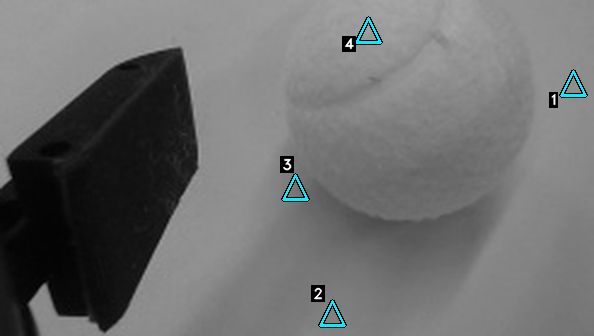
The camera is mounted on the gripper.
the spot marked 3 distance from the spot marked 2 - 0.038 m
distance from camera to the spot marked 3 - 0.159 m
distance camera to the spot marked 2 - 0.142 m
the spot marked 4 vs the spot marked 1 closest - the spot marked 4
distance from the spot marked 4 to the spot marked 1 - 0.114 m
